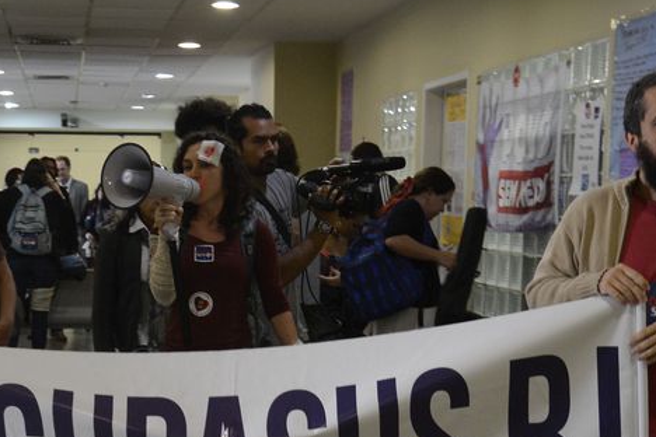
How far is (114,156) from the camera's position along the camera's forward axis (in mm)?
3079

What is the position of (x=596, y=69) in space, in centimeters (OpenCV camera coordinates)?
(113, -63, 519)

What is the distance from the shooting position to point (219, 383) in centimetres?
262

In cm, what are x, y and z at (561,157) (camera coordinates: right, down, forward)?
(105, -27, 545)

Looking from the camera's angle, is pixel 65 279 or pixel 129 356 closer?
pixel 129 356

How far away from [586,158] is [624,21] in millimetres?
605

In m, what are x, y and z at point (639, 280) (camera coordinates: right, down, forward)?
(0.65, 0.13, 2.53)

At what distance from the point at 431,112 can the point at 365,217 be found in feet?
11.6

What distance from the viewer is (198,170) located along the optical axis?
128 inches

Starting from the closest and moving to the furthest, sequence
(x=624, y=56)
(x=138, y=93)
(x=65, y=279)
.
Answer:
1. (x=624, y=56)
2. (x=65, y=279)
3. (x=138, y=93)

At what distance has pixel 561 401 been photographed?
2627 millimetres

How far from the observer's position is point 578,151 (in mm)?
5274

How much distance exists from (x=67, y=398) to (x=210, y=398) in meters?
0.32

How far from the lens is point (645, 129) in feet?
8.58

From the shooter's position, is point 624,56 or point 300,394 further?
point 624,56

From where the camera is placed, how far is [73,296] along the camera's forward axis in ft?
25.4

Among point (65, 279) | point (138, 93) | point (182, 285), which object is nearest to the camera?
point (182, 285)

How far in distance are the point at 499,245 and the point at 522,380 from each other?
363 centimetres

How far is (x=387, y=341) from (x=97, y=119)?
19478 mm

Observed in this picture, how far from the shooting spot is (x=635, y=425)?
2569 mm

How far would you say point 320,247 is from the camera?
374cm

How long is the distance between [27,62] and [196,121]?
826cm

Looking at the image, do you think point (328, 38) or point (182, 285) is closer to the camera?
point (182, 285)
